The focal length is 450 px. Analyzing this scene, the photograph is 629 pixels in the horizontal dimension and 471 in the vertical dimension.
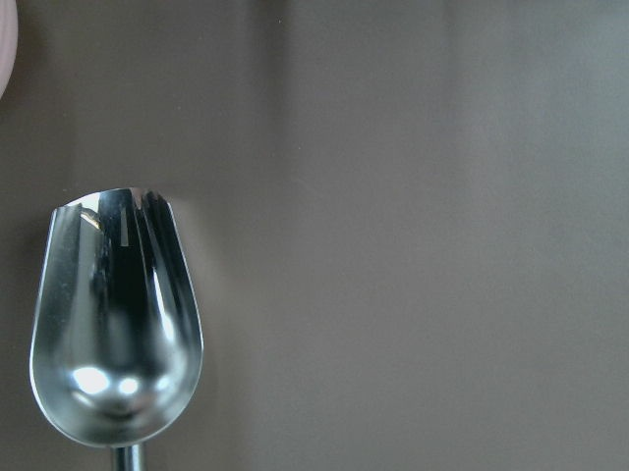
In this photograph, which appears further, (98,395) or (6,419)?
(6,419)

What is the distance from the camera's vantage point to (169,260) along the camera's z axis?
0.882 ft

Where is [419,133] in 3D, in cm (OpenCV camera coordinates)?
(6.5, -6.3, 28.6)

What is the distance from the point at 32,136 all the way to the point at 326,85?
18.4cm

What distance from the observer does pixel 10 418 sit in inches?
11.19

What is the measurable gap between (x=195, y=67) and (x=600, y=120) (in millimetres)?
258

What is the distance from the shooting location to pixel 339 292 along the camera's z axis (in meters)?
0.29

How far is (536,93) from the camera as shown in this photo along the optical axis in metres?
0.29

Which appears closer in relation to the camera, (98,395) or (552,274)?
(98,395)

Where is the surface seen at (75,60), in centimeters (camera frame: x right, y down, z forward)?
(-14.8, -10.7, 27.8)

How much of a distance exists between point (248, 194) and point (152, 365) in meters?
0.12

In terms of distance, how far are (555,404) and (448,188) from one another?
0.16 meters

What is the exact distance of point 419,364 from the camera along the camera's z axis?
294 millimetres

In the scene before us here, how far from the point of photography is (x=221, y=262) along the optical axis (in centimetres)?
28.7

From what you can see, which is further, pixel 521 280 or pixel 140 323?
pixel 521 280

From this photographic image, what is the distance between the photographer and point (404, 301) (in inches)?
11.47

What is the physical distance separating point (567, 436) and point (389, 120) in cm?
23.8

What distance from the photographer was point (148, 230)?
0.890 feet

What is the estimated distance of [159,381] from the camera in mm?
266

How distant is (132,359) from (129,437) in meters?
0.04

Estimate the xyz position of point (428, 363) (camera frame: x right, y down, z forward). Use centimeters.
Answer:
(7.3, 8.4, 29.4)
